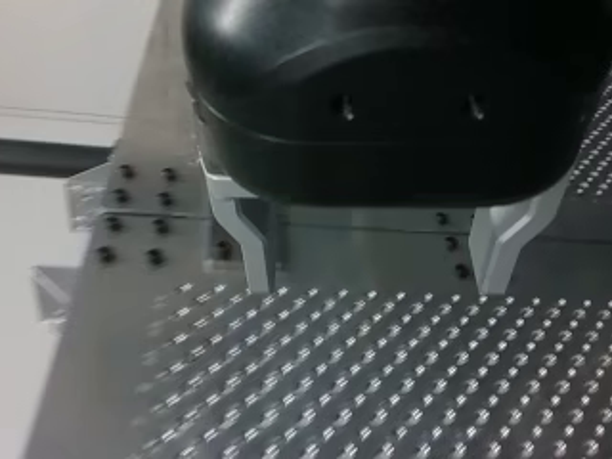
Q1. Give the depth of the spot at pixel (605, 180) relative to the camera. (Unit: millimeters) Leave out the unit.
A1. 544

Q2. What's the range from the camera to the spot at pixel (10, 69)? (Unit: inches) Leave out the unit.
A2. 23.4

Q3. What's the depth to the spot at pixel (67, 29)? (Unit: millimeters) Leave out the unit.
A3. 671

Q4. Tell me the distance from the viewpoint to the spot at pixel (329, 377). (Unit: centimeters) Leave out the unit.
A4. 32.9

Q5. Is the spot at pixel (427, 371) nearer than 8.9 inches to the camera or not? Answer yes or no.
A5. No.

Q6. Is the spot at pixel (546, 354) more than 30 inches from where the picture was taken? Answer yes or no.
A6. No.

